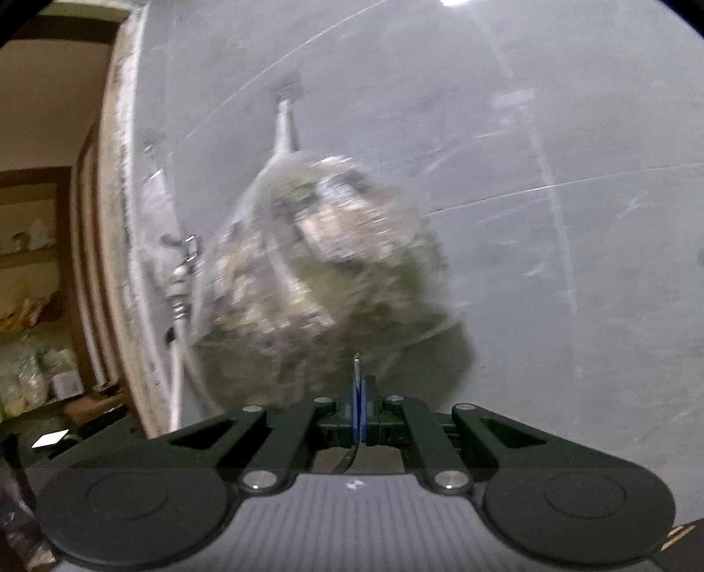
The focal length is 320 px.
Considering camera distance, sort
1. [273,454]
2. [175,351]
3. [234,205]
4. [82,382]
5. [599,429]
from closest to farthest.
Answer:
[273,454] < [599,429] < [234,205] < [175,351] < [82,382]

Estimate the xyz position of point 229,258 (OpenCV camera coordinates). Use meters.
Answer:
(-0.111, -0.037, 0.267)

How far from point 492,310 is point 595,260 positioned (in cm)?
11.5

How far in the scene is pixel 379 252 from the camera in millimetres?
225

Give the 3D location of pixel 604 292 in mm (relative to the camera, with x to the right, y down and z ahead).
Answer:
(227, -8, 235)

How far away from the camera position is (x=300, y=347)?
9.57 inches

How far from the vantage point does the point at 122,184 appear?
48.0 cm

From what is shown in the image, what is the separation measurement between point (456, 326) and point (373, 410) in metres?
0.24

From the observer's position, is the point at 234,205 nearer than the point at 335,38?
No

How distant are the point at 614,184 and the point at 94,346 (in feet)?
6.03

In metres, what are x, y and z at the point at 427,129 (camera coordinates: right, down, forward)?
(0.073, -0.178, 0.298)

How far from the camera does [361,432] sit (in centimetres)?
9.2

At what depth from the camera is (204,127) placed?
0.47m

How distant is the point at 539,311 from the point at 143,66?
0.89 metres

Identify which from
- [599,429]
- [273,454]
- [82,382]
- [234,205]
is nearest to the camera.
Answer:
[273,454]

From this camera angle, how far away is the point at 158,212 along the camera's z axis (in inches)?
17.81

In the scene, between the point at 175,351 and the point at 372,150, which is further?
the point at 175,351

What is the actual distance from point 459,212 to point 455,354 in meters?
0.14

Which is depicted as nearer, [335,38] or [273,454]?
[273,454]

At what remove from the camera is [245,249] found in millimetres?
268

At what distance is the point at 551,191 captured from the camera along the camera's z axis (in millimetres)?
249

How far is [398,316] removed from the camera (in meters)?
0.24

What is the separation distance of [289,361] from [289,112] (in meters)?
0.33
